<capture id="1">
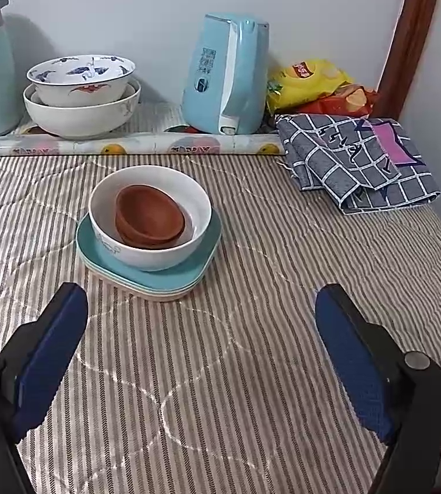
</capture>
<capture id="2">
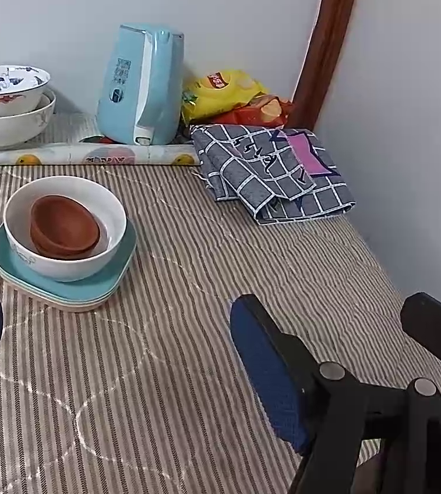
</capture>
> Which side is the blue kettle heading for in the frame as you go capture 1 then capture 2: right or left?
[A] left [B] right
[A] left
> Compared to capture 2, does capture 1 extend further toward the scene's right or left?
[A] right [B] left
[B] left
